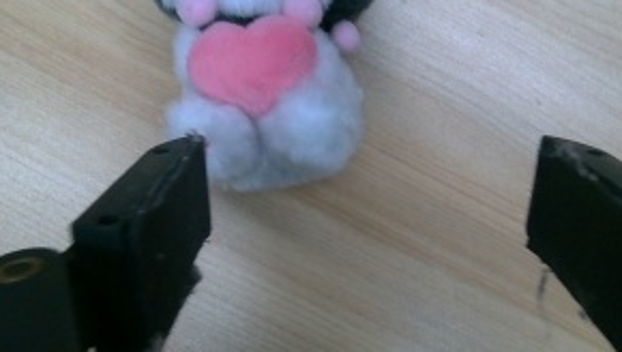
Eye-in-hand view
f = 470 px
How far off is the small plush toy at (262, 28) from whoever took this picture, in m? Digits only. 0.112
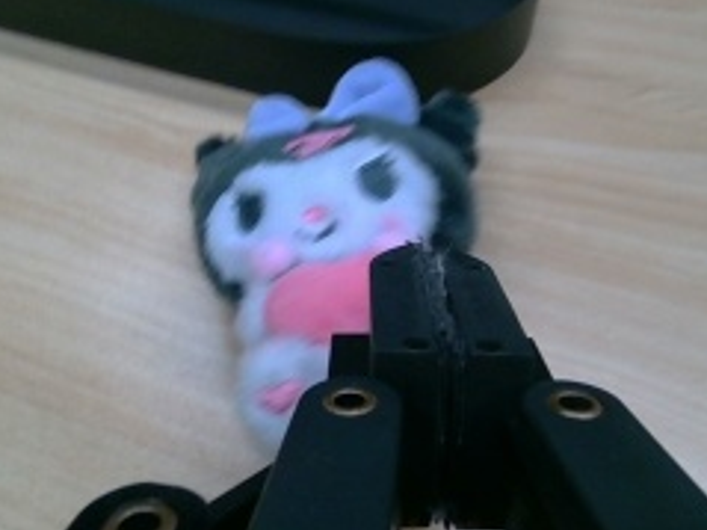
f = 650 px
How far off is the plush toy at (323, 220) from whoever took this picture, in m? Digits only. 0.146
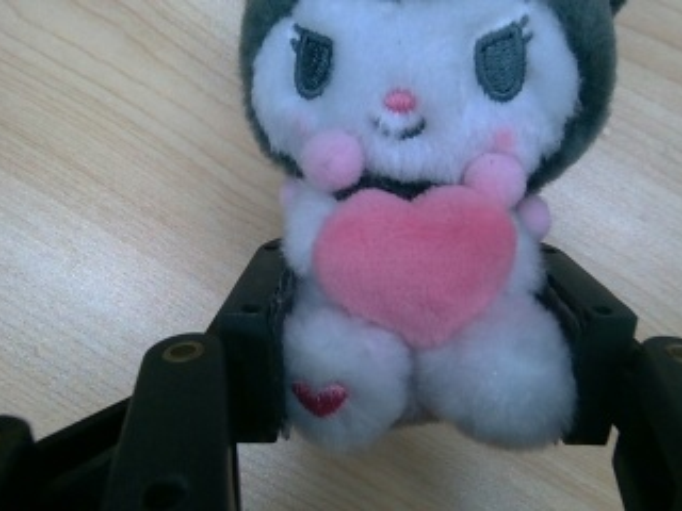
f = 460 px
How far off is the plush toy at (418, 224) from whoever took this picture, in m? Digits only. 0.060
